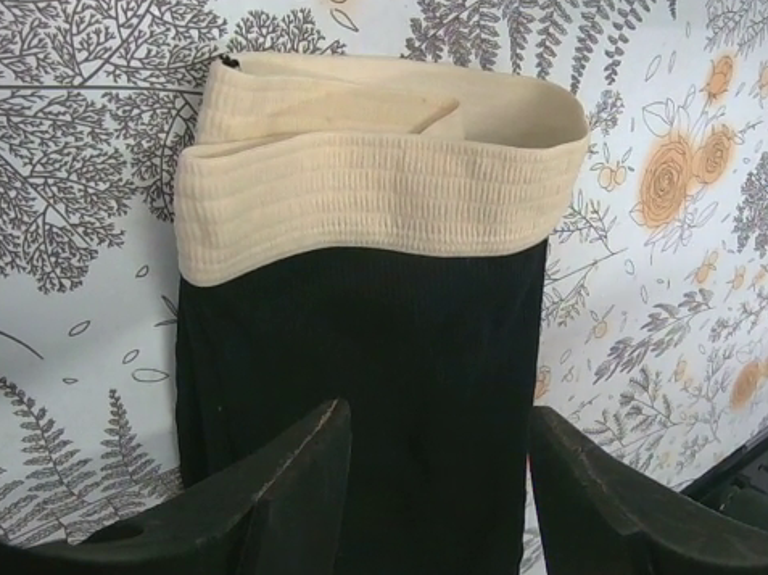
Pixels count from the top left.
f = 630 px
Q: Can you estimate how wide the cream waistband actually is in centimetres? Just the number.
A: 5.7
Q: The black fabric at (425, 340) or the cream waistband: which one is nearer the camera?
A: cream waistband
